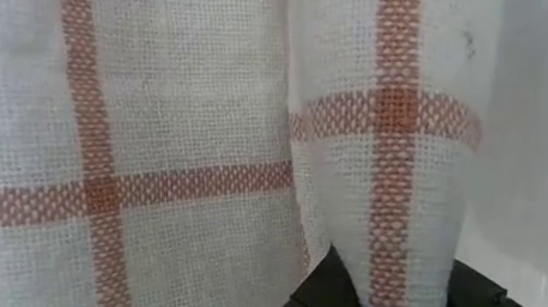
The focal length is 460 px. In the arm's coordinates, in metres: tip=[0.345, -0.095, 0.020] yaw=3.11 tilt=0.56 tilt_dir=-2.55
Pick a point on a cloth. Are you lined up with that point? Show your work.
Cloth: at (223, 80)
Spot straight below the gripper: (346, 255)
Offset right in the image ≈ -0.033 m
Offset up in the image ≈ 0.046 m
Image right, in the arm's axes = (cos(yaw), sin(yaw)) = (cos(3.11), sin(3.11)) = (-1.000, 0.032)
Image up, in the arm's axes = (-sin(yaw), cos(yaw)) = (-0.032, -1.000)
Move = offset right · image right + offset up · image up = -0.033 · (-1.000, 0.032) + 0.046 · (-0.032, -1.000) = (0.032, -0.047) m
Target = tip + move = (0.345, -0.095) + (0.032, -0.047) = (0.377, -0.142) m
Distance to move = √(0.032² + (-0.047)²) = 0.057 m
Lined up (within 0.02 m)? 0.057 ≥ 0.02, so no
